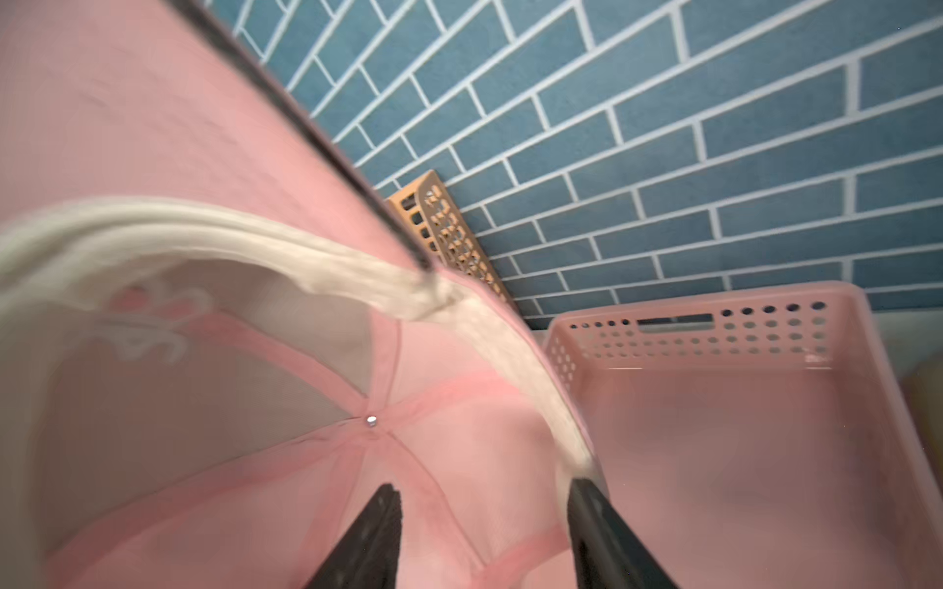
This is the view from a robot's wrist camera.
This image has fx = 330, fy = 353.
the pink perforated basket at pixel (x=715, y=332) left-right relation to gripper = Right
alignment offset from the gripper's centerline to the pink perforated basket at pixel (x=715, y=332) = Right 24.0cm and down 8.4cm
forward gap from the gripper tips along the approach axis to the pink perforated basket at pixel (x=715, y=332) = 22.7cm
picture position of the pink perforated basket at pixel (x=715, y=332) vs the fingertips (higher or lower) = Higher
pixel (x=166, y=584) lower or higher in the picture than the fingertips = Lower
